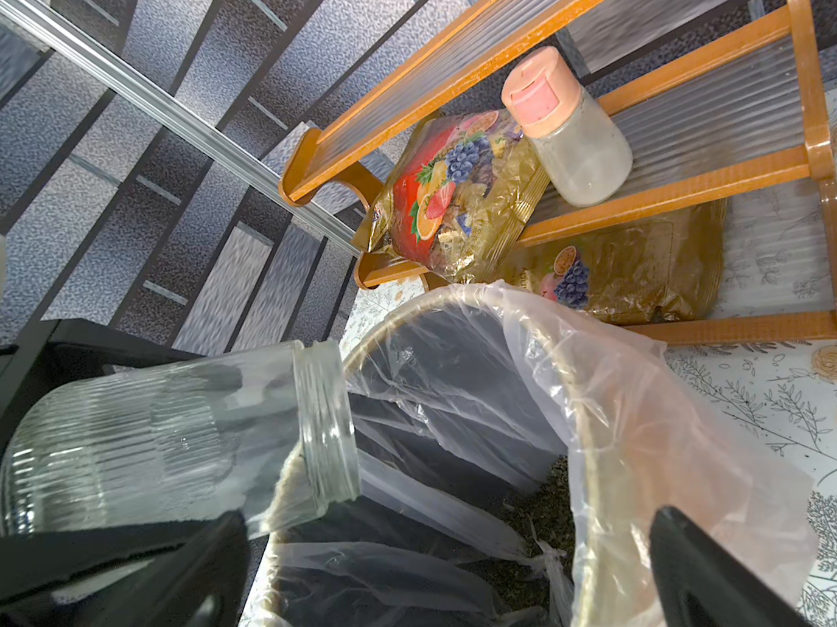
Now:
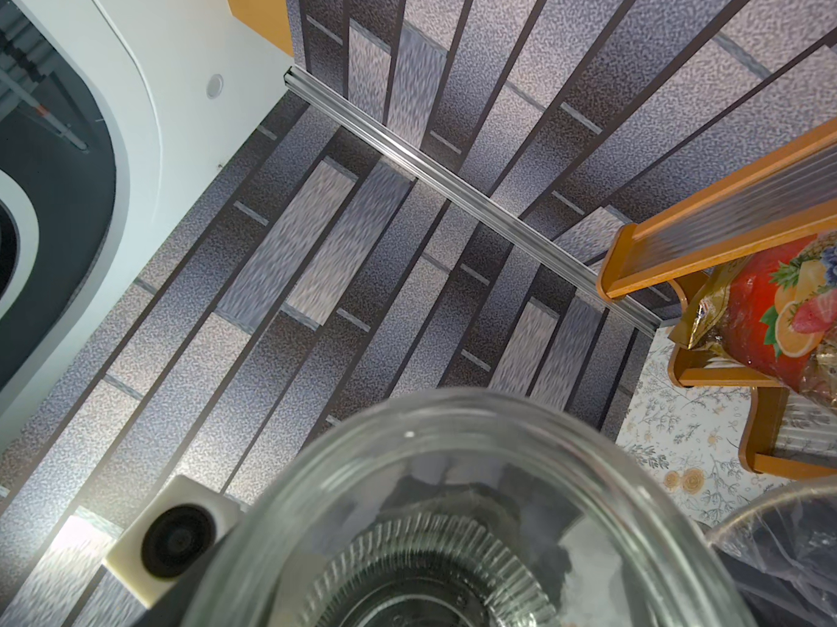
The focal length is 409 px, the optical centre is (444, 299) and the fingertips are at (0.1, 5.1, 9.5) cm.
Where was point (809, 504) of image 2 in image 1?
[395, 329]
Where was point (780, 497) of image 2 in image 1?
[380, 329]
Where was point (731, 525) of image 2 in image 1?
[349, 363]
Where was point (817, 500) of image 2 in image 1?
[399, 323]
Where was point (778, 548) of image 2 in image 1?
[378, 373]
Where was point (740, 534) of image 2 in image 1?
[355, 370]
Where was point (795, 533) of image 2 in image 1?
[389, 357]
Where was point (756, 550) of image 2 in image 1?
[363, 380]
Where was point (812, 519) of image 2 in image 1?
[399, 341]
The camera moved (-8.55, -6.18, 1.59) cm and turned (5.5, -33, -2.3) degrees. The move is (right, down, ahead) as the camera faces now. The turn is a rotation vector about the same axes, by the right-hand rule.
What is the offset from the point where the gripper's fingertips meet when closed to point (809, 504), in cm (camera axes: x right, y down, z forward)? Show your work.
In image 1: (395, 329)
Lens distortion: small
With the camera's turn undone = (395, 329) rotated by (-5.5, 33, 2.3) degrees = (644, 378)
Disparity in x = 644 - 809 = -165 px
Pixels from centre = 644 - 444 = 200 px
Depth = (focal length * move right - pixels from centre * move ahead) / disparity = (409 * (-8.55) - 200 * 1.59) / (-165) = (-3496.95 - 318) / (-165) = -3814.95 / (-165) = 23.1 cm
Right of the camera ~ 20.6 cm
Down from the camera ~ 10.9 cm
Offset = (right, down, depth) - fingertips = (20.6, 10.9, 23.1) - (0.1, 5.1, 9.5) = (20.5, 5.8, 13.6) cm
Would closing now pinch that exact spot? no
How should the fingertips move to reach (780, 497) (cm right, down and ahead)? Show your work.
In image 1: (380, 329)
Lens distortion: small
With the camera's turn undone = (380, 329) rotated by (-5.5, 33, 2.3) degrees = (626, 376)
Disparity in x = 626 - 780 = -154 px
Pixels from centre = 626 - 444 = 182 px
Depth = (focal length * move right - pixels from centre * move ahead) / disparity = (409 * (-8.55) - 182 * 1.59) / (-154) = (-3496.95 - 289.38) / (-154) = -3786.33 / (-154) = 24.6 cm
Right of the camera ~ 20.3 cm
Down from the camera ~ 11.2 cm
Offset = (right, down, depth) - fingertips = (20.3, 11.2, 24.6) - (0.1, 5.1, 9.5) = (20.2, 6.1, 15.1) cm
Would closing now pinch that exact spot? no
